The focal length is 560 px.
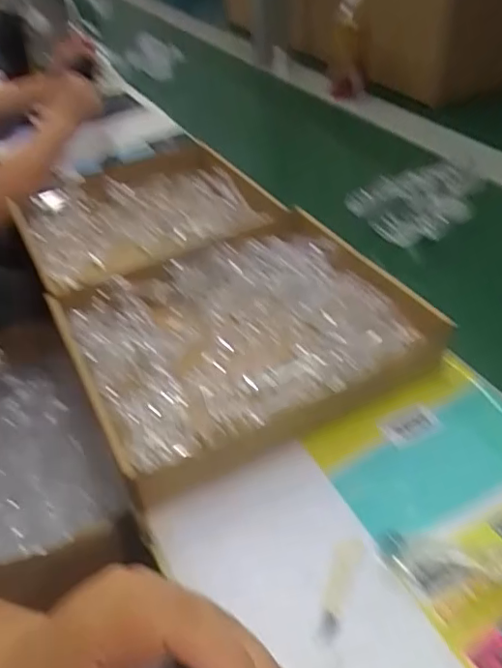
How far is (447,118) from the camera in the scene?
1.06 m

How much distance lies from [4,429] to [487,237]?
0.69 metres

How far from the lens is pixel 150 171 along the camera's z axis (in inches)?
33.75

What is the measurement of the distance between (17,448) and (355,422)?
488 mm

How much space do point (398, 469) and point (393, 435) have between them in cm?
3.4

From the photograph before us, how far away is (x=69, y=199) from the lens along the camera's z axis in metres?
0.78

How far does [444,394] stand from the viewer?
505mm

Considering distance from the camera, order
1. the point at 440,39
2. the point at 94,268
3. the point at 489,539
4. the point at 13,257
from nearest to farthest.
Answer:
the point at 489,539
the point at 94,268
the point at 13,257
the point at 440,39

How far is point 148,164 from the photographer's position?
2.874ft

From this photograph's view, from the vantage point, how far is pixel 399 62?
1.16 meters

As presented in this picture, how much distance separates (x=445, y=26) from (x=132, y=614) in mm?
1231

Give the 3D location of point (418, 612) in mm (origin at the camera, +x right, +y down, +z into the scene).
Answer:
(114, 190, 378)

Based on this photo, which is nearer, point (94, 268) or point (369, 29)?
point (94, 268)

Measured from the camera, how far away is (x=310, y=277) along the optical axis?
597mm

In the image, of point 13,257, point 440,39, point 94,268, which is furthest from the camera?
point 440,39

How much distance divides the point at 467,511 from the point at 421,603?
8.5 cm

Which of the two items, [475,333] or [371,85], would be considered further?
[371,85]

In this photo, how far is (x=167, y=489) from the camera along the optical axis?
0.43 metres

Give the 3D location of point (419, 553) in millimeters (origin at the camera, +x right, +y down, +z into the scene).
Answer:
(122, 159, 402)

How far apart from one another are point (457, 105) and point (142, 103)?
24.20 inches

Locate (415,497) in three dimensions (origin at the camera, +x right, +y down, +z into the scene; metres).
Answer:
(0.132, 0.131, 0.446)

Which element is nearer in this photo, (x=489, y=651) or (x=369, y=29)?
(x=489, y=651)

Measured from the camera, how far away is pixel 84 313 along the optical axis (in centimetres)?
60.4
